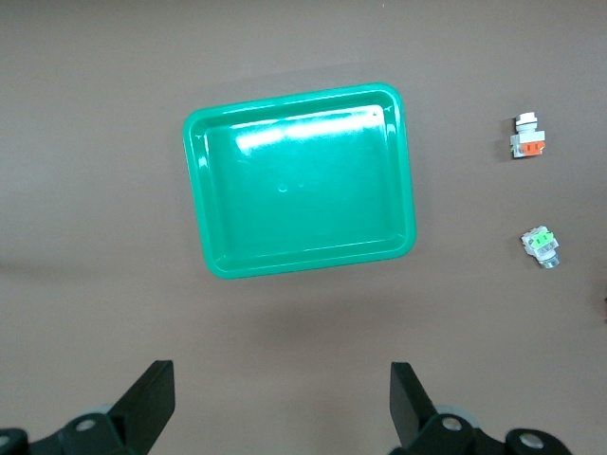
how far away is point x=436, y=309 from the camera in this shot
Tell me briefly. Looking through the camera, point x=436, y=309 is about 23.9 inches away.
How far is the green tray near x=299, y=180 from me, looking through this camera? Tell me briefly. Measured from the camera, the green tray near x=299, y=180 is 22.9 inches away.
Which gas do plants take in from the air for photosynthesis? Plants take in carbon dioxide for photosynthesis.
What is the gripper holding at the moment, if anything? Nothing, it is empty
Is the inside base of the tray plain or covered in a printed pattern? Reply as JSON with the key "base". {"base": "plain"}
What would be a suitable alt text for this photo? A shiny green tray and small block-like pieces lie on a plain surface, with two black gripper fingers at the bottom edge.
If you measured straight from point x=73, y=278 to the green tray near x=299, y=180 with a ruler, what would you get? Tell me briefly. The distance separating point x=73, y=278 and the green tray near x=299, y=180 is roughly 16.5 inches.
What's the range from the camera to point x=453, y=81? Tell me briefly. The range from the camera to point x=453, y=81 is 21.8 inches.
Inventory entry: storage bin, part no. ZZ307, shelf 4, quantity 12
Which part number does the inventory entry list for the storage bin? The storage bin's part number is ZZ307.
